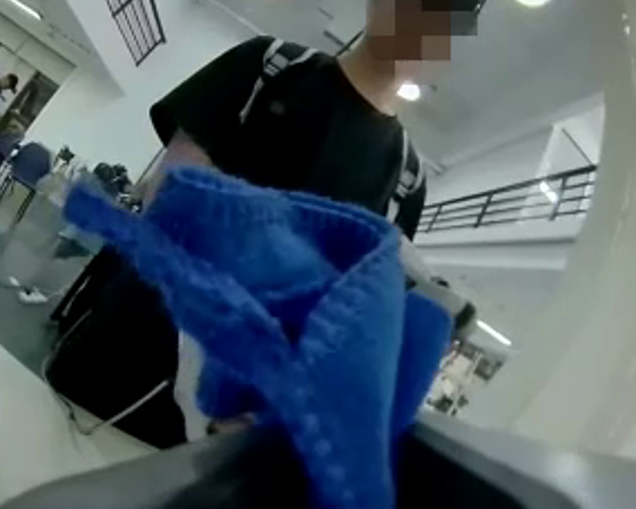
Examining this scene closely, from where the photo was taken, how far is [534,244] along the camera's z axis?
9.631 ft

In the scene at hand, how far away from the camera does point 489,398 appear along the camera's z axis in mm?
149

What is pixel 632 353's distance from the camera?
0.124 metres

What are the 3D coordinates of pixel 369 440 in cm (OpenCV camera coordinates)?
(1.1, 4.3, 7.2)

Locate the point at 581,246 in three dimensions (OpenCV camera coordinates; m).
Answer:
(0.161, -0.004, 0.171)

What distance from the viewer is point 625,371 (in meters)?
0.123

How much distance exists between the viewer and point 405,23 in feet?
1.376

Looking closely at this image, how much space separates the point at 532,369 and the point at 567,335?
2.6 centimetres

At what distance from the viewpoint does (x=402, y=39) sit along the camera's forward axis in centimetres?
43.9

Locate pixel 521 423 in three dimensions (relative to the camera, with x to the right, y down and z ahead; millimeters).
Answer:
(91, 79, 130)

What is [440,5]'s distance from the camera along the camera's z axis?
0.383 m

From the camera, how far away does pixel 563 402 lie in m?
0.125

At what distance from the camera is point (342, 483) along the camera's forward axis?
71 mm
